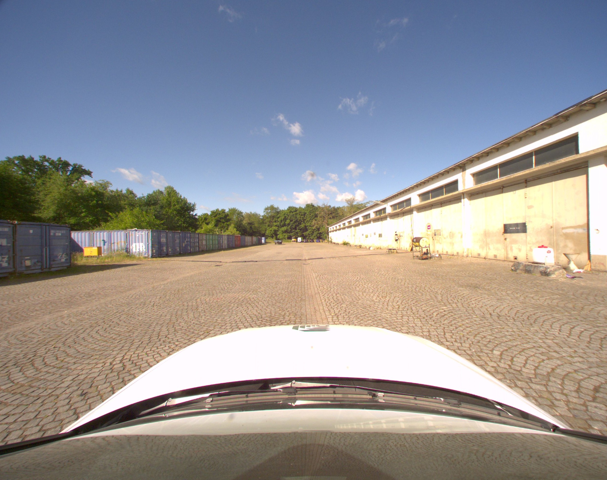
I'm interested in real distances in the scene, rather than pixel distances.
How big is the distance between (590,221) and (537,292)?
5.17 meters

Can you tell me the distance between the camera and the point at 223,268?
13051mm

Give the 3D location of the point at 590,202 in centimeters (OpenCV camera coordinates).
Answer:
(955, -122, 768)

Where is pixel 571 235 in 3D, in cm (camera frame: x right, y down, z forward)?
(971, -12, 837)

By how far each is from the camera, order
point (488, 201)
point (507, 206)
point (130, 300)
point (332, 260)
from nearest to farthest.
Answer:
point (130, 300), point (507, 206), point (488, 201), point (332, 260)

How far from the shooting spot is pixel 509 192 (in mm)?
10788

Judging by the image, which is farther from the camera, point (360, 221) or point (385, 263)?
point (360, 221)

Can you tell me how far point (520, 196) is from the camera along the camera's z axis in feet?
33.7

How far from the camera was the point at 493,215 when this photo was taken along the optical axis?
11702 mm

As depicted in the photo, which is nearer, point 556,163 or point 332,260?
point 556,163

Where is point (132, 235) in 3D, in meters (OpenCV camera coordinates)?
(-15.57, -0.26, 20.20)

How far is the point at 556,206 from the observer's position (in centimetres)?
885

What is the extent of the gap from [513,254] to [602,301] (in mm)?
7333

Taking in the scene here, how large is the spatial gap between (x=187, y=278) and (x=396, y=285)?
866 cm

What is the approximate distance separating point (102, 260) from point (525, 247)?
2735 centimetres

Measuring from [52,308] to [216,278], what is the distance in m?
4.52

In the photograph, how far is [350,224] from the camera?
4478 centimetres

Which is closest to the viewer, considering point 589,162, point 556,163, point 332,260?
point 589,162

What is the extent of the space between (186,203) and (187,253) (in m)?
43.6

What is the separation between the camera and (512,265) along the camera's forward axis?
8110mm

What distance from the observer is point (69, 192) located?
34941 mm

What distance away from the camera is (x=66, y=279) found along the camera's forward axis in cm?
1007
